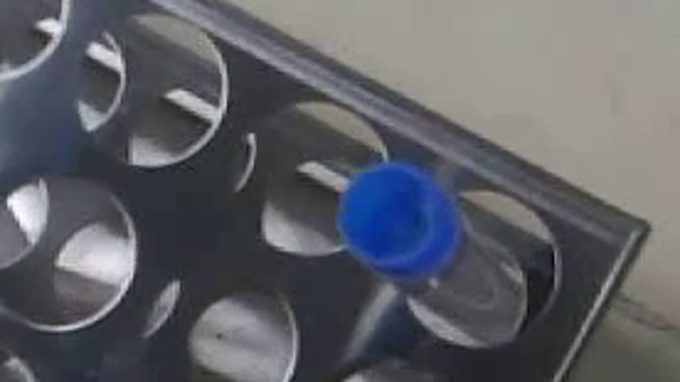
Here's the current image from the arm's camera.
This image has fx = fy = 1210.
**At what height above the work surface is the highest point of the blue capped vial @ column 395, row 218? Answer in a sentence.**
Measured up from the work surface, the highest point of the blue capped vial @ column 395, row 218 is at 118 millimetres.

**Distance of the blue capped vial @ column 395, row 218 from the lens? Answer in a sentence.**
The distance from the camera to the blue capped vial @ column 395, row 218 is 132 millimetres.

